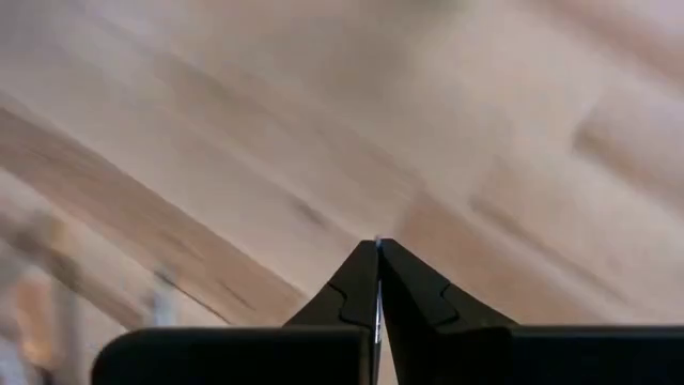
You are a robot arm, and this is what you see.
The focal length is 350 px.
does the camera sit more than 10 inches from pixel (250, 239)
no
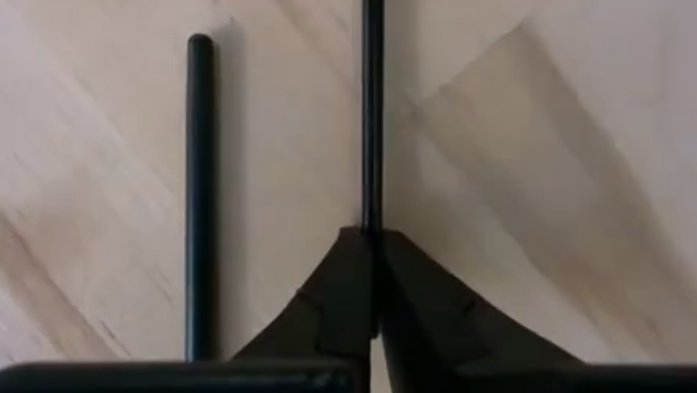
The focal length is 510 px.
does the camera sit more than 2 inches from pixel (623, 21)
yes
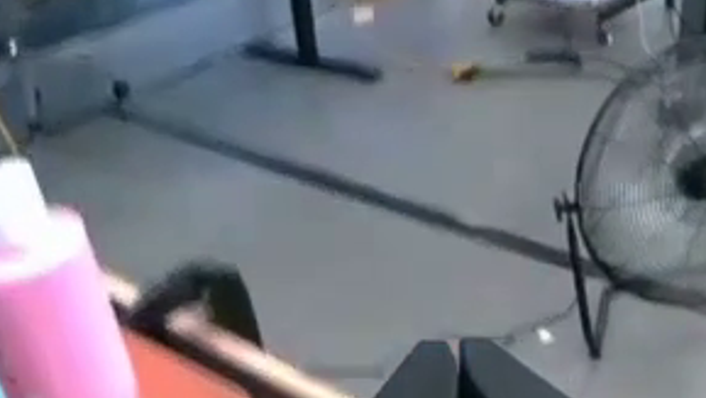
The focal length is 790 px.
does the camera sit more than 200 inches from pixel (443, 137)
no
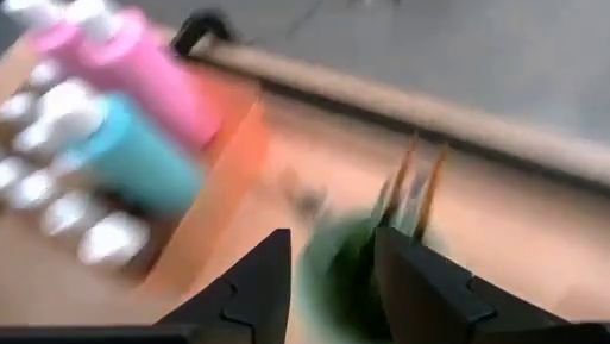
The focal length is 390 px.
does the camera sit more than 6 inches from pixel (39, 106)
yes
